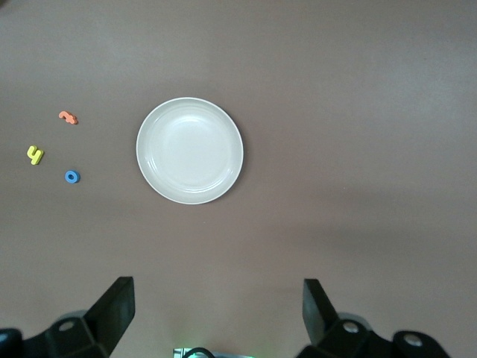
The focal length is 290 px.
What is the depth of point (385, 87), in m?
0.513
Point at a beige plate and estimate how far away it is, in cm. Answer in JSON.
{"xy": [191, 151], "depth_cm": 54.9}
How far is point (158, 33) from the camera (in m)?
0.508
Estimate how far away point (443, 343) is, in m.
0.628
